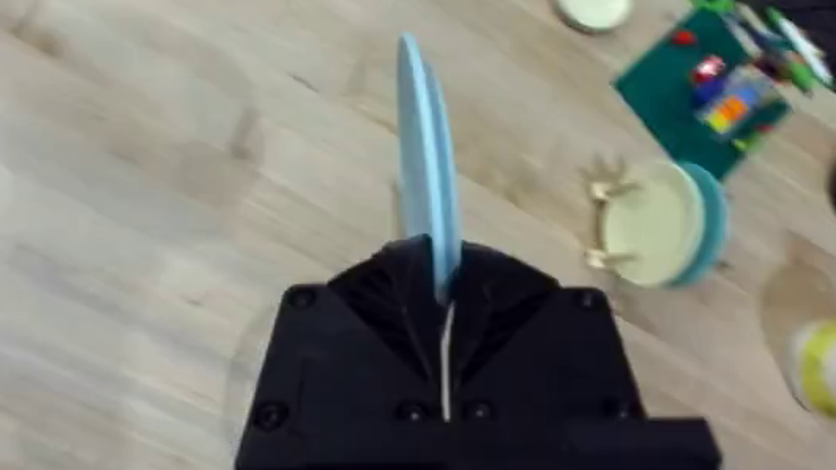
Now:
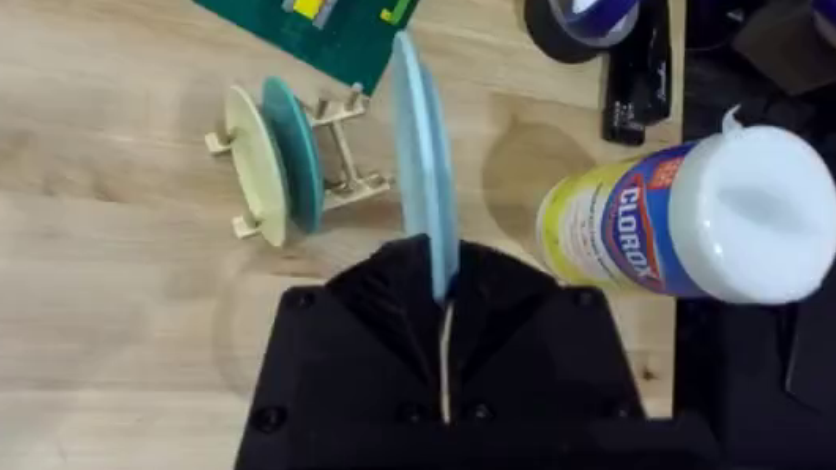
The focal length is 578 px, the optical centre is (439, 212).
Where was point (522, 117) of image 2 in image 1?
[804, 257]
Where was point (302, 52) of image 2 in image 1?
[673, 149]
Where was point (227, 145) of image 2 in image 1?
[608, 196]
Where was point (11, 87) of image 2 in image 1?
[483, 100]
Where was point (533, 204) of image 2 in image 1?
[791, 326]
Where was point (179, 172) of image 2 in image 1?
[563, 202]
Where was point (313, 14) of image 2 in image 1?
[719, 130]
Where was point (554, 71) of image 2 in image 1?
out of view
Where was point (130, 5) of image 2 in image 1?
[572, 72]
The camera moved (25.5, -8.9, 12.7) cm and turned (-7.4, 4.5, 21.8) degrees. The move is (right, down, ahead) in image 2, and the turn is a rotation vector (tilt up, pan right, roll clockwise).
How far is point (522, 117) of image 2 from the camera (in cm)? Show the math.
Match in image 1: (804, 257)
Lens distortion: small
Without the rotation = (804, 257) rotated by (7.4, -4.5, -21.8) degrees = (726, 58)
Disparity in x = 726 - 522 = 204 px
Pixels from centre = 726 - 439 = 287 px
Depth = (focal length * move right - pixels from centre * move ahead) / disparity = (578 * 25.5 - 287 * 12.7) / 204 = (14739 - 3644.9) / 204 = 11094.1 / 204 = 54.4 cm
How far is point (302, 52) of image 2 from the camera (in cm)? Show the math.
Match in image 1: (673, 149)
Lens distortion: small
Without the rotation = (673, 149) rotated by (7.4, -4.5, -21.8) degrees = (575, 1)
Disparity in x = 575 - 302 = 273 px
Pixels from centre = 575 - 439 = 136 px
Depth = (focal length * move right - pixels from centre * move ahead) / disparity = (578 * 25.5 - 136 * 12.7) / 273 = (14739 - 1727.2) / 273 = 13011.8 / 273 = 47.7 cm
